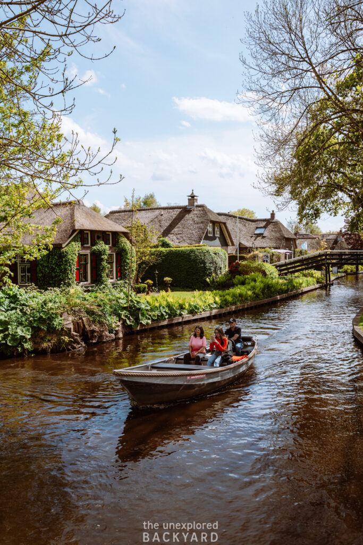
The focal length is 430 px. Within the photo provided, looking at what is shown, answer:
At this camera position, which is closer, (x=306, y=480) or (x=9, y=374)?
(x=306, y=480)

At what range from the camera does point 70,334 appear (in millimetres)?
16062

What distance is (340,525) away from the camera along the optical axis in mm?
5941

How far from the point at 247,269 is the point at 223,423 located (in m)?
24.8

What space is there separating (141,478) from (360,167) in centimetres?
2090

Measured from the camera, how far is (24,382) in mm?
12211

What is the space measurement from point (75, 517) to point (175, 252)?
94.9ft

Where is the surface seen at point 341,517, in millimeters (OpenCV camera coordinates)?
(2257, 3446, 6117)

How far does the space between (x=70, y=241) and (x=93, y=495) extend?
20.7 meters

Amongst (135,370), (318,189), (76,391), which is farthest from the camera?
(318,189)

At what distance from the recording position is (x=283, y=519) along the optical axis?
609cm

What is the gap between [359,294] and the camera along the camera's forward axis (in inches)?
1339

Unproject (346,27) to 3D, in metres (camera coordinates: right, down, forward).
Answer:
(5.16, -7.65, 13.58)

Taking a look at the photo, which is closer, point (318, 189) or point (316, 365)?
point (316, 365)

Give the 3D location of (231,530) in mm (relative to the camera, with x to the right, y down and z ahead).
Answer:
(688, 3515, 5906)

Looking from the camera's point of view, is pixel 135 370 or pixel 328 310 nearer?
pixel 135 370

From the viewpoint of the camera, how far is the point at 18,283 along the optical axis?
1007 inches

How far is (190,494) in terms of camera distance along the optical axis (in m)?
6.76

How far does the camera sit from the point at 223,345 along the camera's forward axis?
12.1 meters

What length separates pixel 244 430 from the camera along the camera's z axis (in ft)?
30.0

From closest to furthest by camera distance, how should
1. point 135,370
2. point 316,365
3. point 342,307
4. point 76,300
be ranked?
point 135,370 < point 316,365 < point 76,300 < point 342,307

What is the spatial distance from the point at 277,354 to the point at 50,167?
1146cm

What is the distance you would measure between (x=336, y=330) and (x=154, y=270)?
18.9 m
